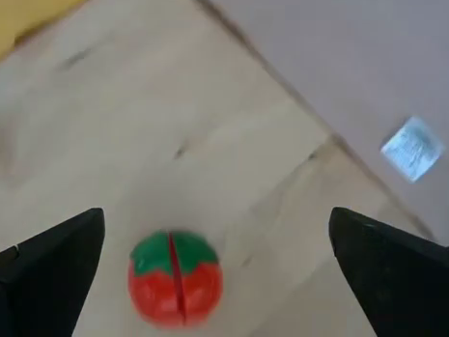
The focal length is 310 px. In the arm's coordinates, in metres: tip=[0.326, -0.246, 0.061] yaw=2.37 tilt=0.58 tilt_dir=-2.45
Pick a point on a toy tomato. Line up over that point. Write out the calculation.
Toy tomato: at (175, 272)
Going straight down, the gripper lands at: (193, 226)
Offset right in the image ≈ -0.010 m
Offset up in the image ≈ -0.020 m
Image right, in the arm's axes = (cos(yaw), sin(yaw)) = (cos(2.37), sin(2.37)) = (-0.717, 0.697)
Image up, in the arm's axes = (-sin(yaw), cos(yaw)) = (-0.697, -0.717)
Move = offset right × image right + offset up × image up = -0.010 × (-0.717, 0.697) + (-0.020) × (-0.697, -0.717) = (0.021, 0.007) m
New position = tip + move = (0.326, -0.246) + (0.021, 0.007) = (0.347, -0.239) m
Distance to move = √(0.021² + 0.007²) = 0.022 m
Already lined up (within 0.02 m)? 0.022 ≥ 0.02, so no
